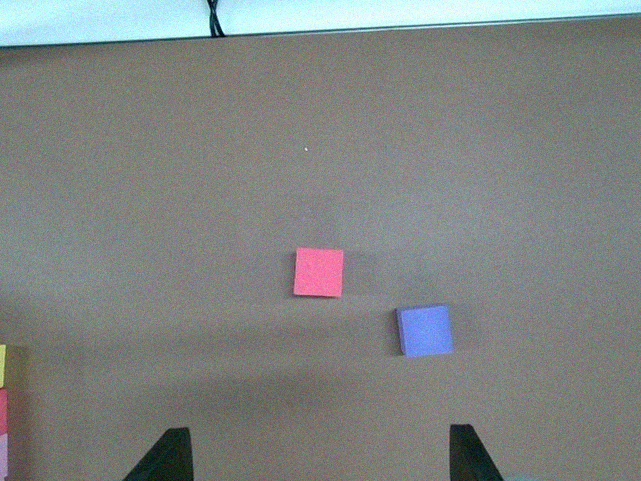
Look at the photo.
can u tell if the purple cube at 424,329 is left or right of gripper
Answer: right
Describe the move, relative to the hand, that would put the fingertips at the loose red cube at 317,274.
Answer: left by 26 mm; up by 15 mm; forward by 391 mm
